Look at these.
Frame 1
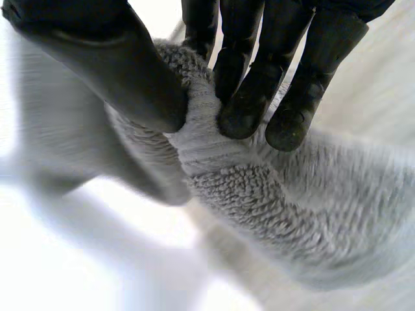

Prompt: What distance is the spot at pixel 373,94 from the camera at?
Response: roughly 49.1cm

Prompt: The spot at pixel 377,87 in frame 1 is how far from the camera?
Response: roughly 48.9cm

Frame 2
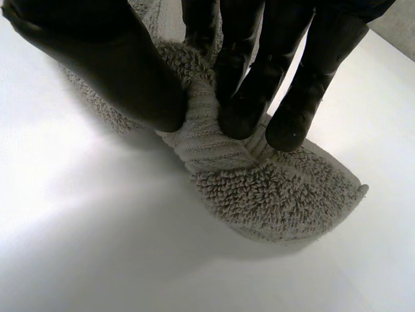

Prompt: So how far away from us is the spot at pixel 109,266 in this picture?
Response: roughly 14.7cm

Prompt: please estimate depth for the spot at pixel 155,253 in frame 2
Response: roughly 15.7cm

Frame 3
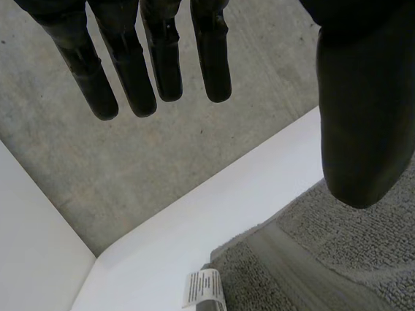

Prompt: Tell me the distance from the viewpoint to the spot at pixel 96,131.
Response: roughly 62.1cm

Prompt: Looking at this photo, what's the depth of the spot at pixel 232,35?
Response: roughly 63.1cm

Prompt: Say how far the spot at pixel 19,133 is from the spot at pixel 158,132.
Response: roughly 28.6cm

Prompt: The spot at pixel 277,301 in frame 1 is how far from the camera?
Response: roughly 50.3cm

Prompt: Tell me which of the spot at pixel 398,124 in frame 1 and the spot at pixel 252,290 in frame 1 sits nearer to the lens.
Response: the spot at pixel 398,124 in frame 1

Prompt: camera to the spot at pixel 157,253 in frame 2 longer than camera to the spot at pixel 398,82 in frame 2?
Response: no

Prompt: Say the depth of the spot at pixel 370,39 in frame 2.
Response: roughly 50.6cm

